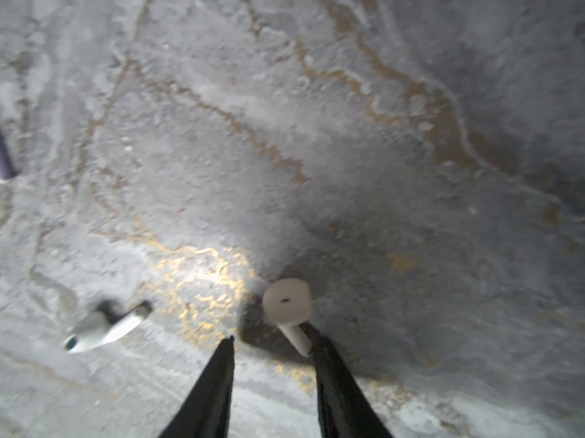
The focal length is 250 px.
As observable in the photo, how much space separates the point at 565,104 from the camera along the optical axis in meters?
0.078

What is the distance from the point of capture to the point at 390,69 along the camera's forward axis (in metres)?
0.078

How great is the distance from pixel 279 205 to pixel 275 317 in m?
0.041

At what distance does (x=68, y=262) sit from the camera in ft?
0.332

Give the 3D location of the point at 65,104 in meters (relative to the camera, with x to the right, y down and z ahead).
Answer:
(-0.086, -0.041, 0.086)

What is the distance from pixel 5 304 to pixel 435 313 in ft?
0.628

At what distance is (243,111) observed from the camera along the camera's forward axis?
0.083 m

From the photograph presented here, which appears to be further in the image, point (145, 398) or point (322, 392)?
point (145, 398)

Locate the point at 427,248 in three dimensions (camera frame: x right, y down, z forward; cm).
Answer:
(4.7, 0.9, 9.0)

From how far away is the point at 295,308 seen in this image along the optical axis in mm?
95

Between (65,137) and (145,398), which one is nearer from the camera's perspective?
(65,137)

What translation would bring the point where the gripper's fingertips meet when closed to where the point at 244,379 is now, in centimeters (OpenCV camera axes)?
(-1.4, 1.8, 1.4)

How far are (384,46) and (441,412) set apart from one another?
0.430 feet

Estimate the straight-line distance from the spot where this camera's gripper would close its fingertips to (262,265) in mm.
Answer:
31

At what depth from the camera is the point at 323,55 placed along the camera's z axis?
7.8cm

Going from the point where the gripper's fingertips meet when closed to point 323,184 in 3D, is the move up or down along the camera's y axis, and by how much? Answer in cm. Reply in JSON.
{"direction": "up", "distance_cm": 6.0}

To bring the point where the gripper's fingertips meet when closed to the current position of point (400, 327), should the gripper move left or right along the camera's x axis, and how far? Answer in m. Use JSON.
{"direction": "right", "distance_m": 0.049}

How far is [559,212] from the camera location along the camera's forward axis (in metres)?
0.085

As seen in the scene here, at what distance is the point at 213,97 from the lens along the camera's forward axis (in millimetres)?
82

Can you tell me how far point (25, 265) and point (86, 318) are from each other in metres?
0.038

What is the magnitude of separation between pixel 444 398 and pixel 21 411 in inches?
8.27

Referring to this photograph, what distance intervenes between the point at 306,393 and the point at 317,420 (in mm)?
13

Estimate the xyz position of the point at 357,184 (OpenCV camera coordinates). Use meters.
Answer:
(0.022, -0.011, 0.087)

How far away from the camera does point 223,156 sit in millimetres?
87
